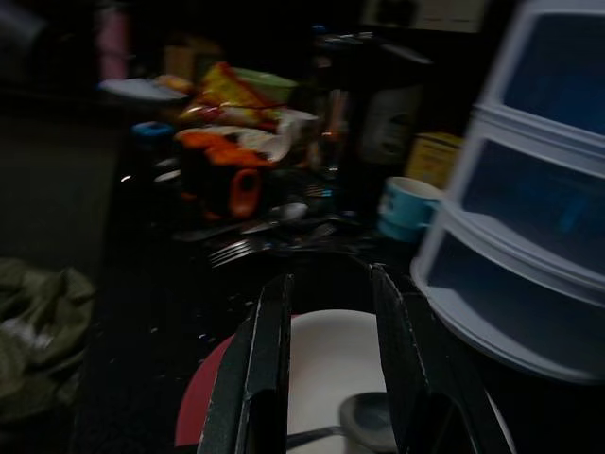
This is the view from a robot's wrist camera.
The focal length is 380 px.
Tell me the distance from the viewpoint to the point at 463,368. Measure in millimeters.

around 71 mm

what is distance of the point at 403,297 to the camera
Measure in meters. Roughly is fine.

around 0.09 m

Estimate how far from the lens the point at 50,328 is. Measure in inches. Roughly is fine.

around 31 in

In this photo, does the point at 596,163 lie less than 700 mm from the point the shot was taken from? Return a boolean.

true

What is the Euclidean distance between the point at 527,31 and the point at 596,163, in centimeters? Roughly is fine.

around 13 cm

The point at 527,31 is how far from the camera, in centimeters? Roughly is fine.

around 34 cm

